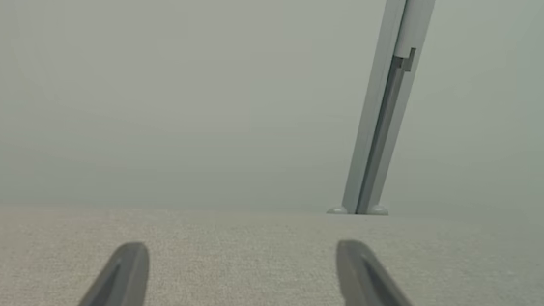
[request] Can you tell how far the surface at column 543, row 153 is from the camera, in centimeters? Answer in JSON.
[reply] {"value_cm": 83.3}
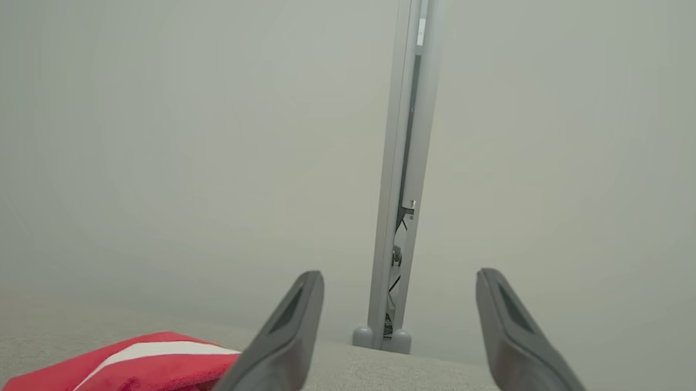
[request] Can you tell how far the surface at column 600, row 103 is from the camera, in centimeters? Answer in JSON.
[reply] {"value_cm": 57.4}
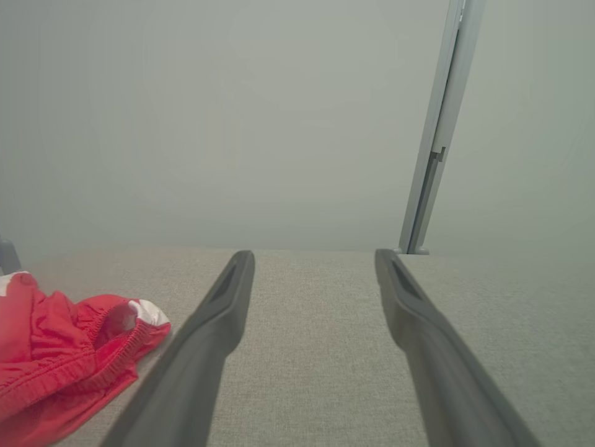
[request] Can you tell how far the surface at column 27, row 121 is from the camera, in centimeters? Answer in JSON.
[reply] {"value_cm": 63.3}
